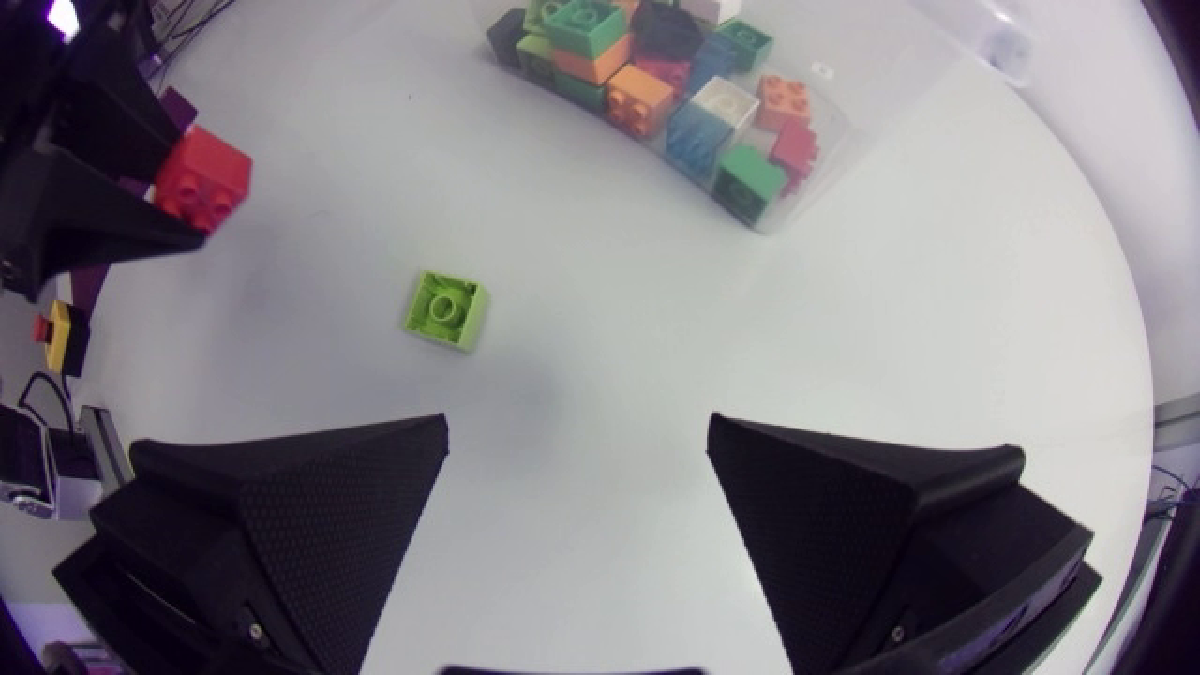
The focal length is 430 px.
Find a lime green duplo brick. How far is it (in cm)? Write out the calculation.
Position in the image: (447, 308)
Opposite edges: (437, 340), (458, 277)
Span in the image = sqrt((458 - 437)^2 + (340 - 277)^2) = 66 px
Physical span ≈ 3.3 cm
Depth = focal length * physical span / span in the image = 430 * 3.3 / 66 = 21.5 cm
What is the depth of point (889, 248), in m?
0.21
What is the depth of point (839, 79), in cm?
9.9
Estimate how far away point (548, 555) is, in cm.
18.2
